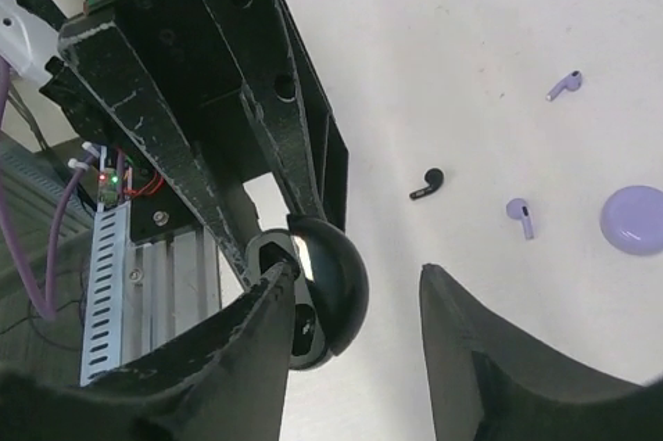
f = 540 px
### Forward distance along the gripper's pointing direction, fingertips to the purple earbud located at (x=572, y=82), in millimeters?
281 mm.

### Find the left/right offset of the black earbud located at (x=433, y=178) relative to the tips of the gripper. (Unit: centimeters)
5.7 cm right.

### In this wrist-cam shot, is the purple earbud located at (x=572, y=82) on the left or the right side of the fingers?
Right.

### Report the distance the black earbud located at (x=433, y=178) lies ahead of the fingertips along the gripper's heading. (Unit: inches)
8.4 in.

